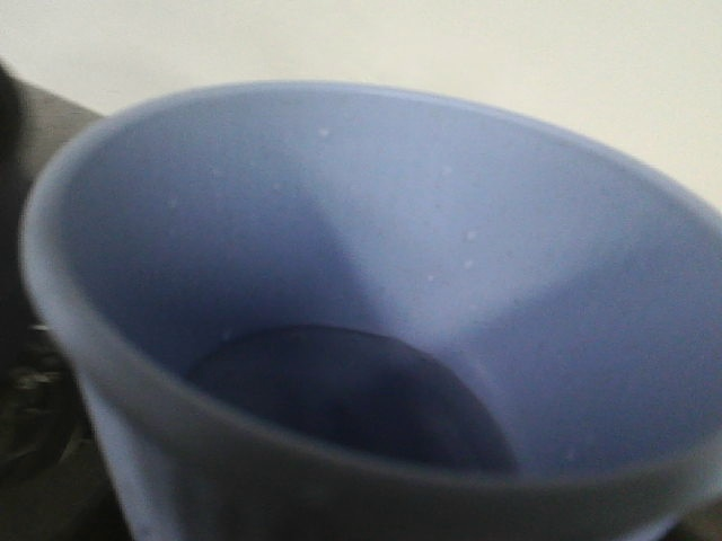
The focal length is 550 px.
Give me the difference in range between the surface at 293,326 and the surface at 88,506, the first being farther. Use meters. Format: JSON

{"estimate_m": 0.026}

